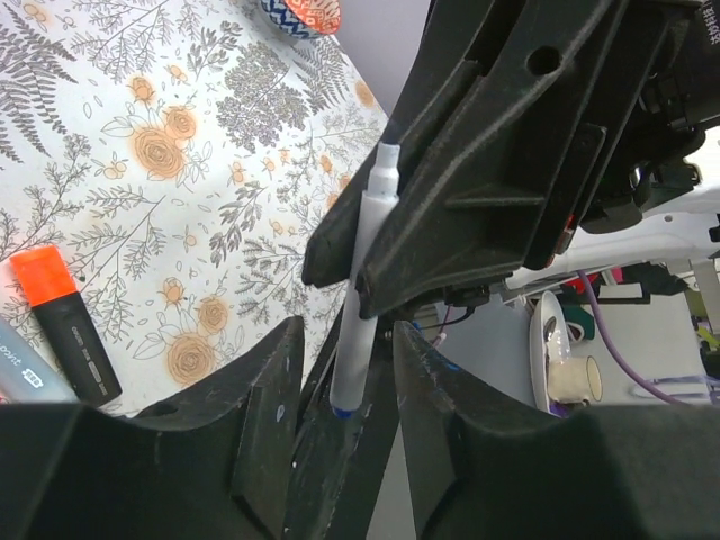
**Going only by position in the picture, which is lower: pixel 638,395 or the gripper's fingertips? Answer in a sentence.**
In the picture, pixel 638,395 appears lower than the gripper's fingertips.

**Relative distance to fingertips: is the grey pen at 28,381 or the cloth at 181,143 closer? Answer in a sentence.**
Between the cloth and the grey pen at 28,381, the end-of-arm tool is nearest to the grey pen.

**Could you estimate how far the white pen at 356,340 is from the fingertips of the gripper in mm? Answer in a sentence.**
The gap between the jaw tips and the white pen at 356,340 is about 18 millimeters.

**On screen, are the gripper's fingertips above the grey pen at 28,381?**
Yes.

